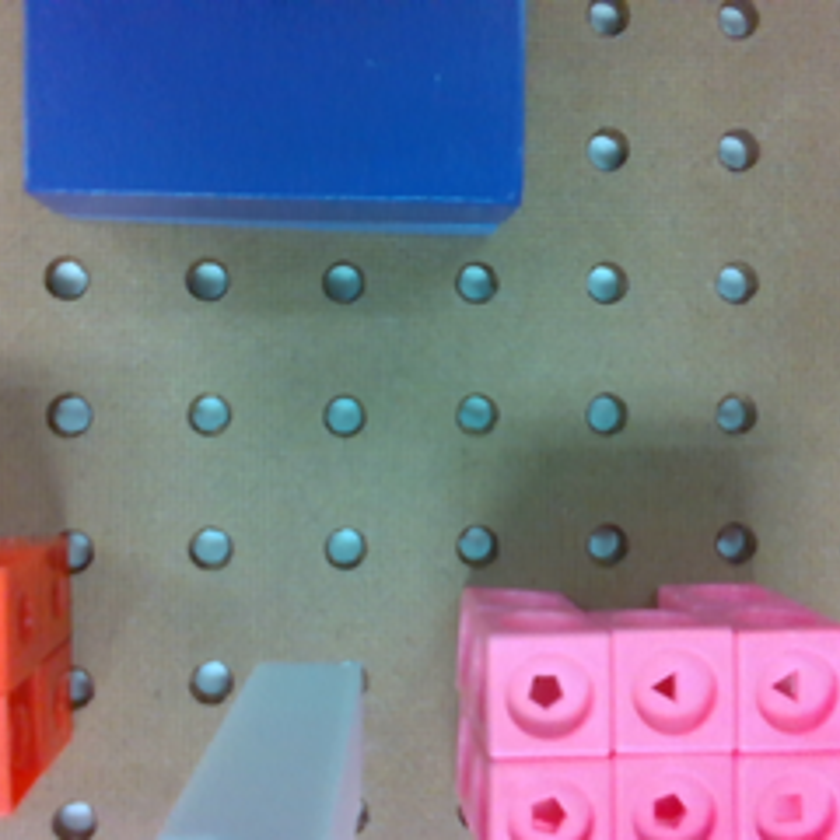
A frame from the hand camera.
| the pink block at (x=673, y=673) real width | 0.019 meters. |
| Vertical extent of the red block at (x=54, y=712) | 0.020 meters. |
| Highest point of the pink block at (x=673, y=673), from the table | 0.040 meters. |
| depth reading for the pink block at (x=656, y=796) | 0.172 meters. |
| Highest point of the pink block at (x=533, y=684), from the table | 0.040 meters. |
